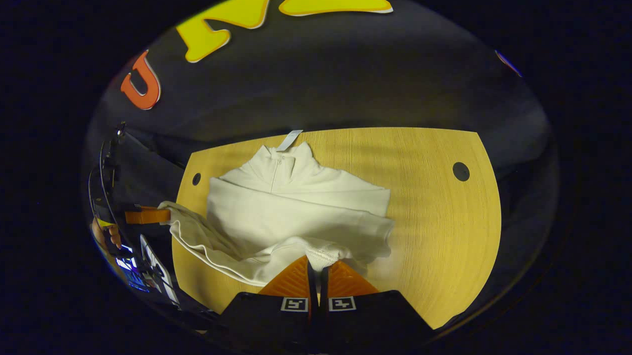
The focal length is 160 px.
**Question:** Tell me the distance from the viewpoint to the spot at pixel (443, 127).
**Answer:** About 34.0 centimeters from the camera.

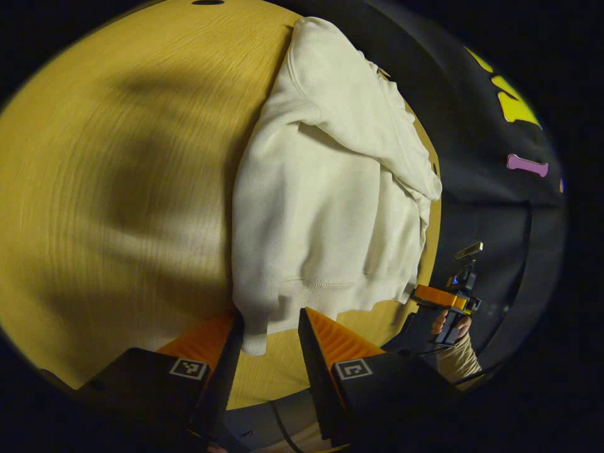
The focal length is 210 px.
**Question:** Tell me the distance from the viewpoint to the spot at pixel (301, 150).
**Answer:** About 14.5 centimeters from the camera.

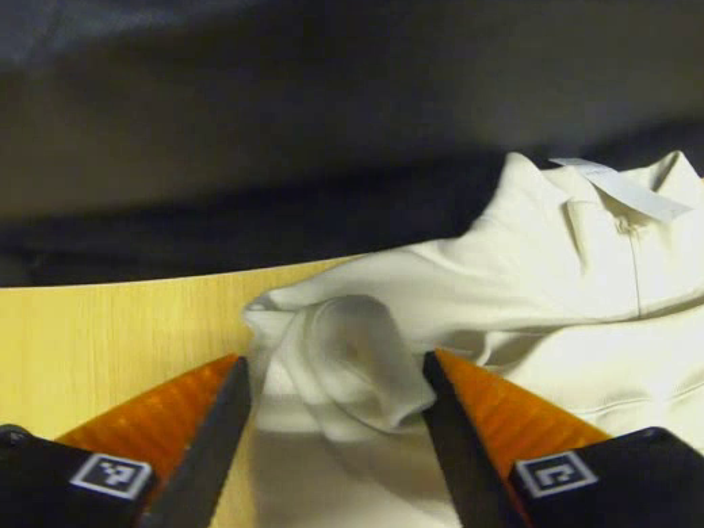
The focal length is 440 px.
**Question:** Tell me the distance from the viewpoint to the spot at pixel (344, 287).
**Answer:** About 19.5 centimeters from the camera.

